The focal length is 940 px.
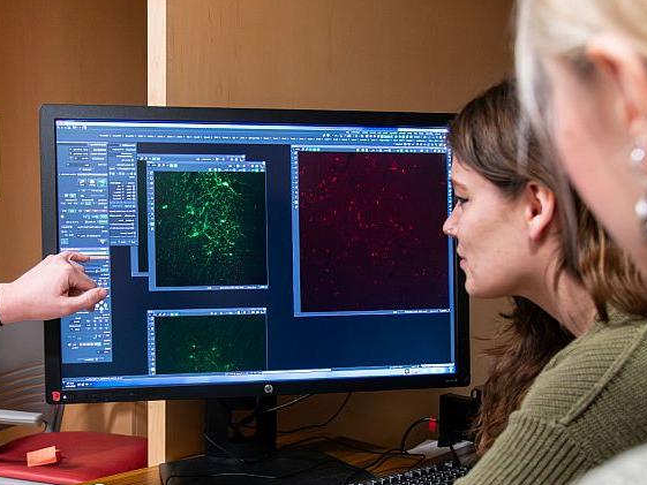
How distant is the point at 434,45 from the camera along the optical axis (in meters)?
1.93

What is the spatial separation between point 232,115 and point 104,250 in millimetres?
286

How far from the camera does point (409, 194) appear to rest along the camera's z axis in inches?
62.6

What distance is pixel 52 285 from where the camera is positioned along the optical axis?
1.34 metres

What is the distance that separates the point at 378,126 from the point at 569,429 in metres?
0.68

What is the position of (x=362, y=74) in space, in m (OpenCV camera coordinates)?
(0.07, -0.32, 1.81)

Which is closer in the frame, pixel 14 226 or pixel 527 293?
pixel 527 293

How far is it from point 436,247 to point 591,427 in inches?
25.0

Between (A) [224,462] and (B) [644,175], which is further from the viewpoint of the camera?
(A) [224,462]

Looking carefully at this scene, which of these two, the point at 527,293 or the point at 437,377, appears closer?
the point at 527,293

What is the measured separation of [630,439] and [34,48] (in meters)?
2.61

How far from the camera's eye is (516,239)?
1290 mm

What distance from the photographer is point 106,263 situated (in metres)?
1.41

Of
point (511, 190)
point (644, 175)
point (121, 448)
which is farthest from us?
point (121, 448)

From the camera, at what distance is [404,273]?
62.9 inches

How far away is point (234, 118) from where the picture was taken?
4.75 feet

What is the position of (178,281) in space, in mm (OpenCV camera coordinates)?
(-225, 61, 1448)

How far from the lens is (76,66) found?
3.26 m

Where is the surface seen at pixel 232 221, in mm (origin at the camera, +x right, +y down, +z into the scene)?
(-143, -33, 1469)

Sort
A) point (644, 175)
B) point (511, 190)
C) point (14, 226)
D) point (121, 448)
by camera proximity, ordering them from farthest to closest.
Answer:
1. point (14, 226)
2. point (121, 448)
3. point (511, 190)
4. point (644, 175)

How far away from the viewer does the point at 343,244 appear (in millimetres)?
1544

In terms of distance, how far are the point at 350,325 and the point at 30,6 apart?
2.07 metres

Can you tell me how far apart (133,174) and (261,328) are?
32 centimetres
